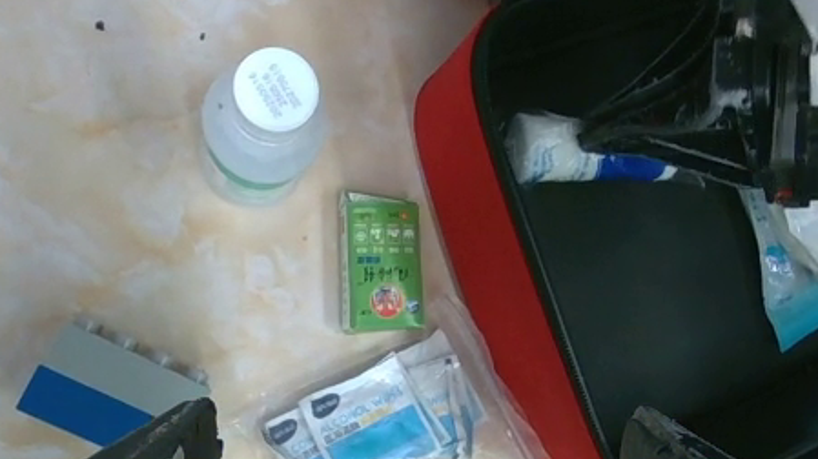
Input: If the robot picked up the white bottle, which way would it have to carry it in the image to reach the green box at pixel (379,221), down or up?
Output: down
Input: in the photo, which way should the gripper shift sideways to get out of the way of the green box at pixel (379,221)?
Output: right
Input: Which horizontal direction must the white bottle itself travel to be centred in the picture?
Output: right
